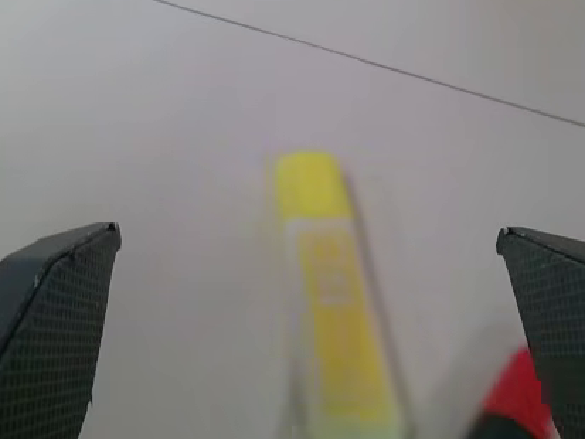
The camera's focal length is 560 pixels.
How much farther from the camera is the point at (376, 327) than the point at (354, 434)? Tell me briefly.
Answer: 0.9 inches behind.
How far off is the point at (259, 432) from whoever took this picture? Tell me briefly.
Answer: It's roughly 5.8 inches from the lens.
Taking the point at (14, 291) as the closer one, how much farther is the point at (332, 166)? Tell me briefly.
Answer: The gap is 5.5 inches.
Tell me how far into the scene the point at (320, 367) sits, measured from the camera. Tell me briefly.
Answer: The point at (320, 367) sits about 6.3 inches away.
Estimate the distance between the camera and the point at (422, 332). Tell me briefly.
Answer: Maybe 6.7 inches.
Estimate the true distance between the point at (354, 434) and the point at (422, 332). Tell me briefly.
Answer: Approximately 1.5 inches.
